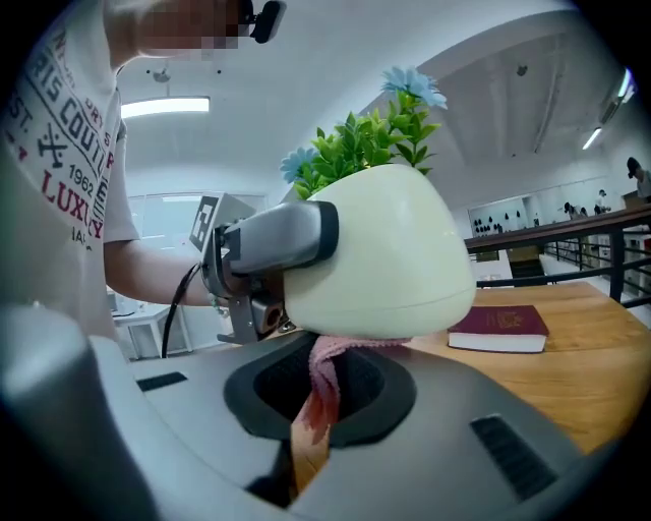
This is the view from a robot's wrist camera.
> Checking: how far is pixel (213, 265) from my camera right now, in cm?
12.2
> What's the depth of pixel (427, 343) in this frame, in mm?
305
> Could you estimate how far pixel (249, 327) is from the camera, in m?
0.135
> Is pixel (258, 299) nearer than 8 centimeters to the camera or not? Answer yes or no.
No.
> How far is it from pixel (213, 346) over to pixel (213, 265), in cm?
264.4
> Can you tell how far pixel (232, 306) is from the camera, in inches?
5.5
